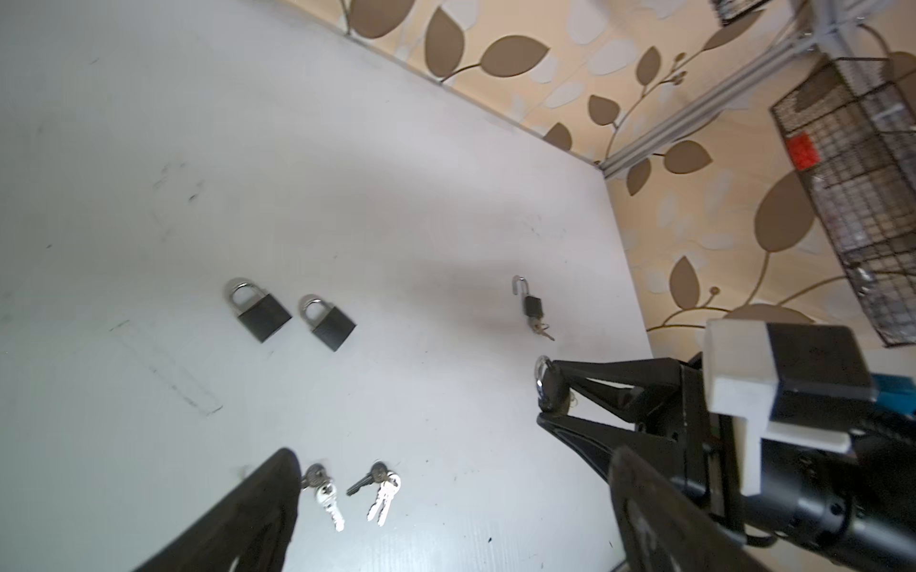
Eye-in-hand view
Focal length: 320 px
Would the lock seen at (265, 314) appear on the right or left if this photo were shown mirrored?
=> right
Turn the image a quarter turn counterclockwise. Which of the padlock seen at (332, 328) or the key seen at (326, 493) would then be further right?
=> the key
